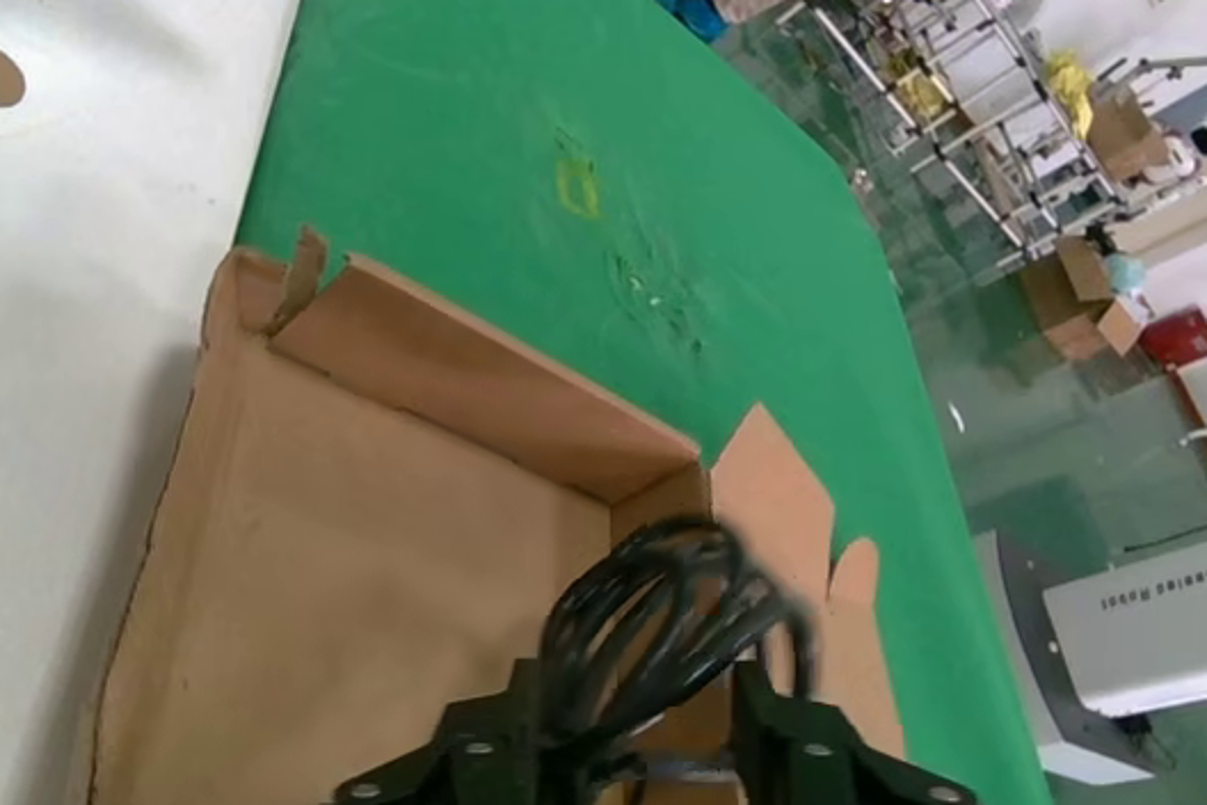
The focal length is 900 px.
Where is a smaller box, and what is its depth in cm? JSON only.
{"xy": [1080, 314], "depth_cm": 478.2}
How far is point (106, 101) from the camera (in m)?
0.314
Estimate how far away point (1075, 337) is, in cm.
489.4
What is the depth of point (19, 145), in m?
0.283
